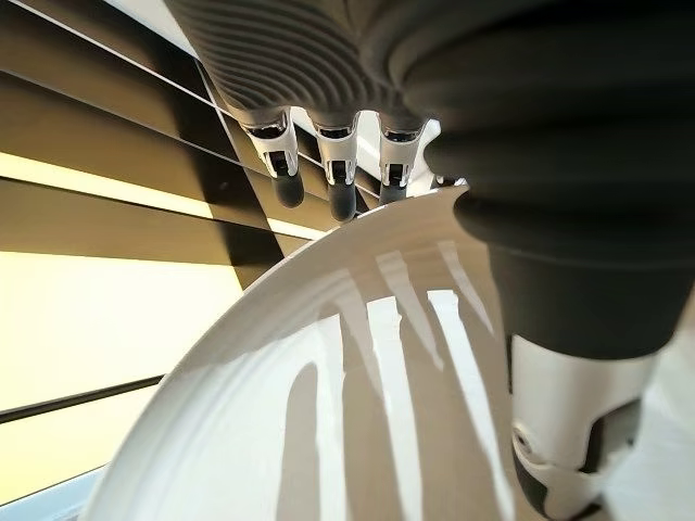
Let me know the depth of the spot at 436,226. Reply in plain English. It's 13.5cm away.
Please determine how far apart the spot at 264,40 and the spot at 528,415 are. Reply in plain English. Close to 9.6cm.
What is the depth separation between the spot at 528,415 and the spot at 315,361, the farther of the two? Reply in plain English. Close to 5.7cm.
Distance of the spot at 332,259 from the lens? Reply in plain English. Roughly 13.7cm.
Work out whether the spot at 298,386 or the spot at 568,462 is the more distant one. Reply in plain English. That's the spot at 298,386.
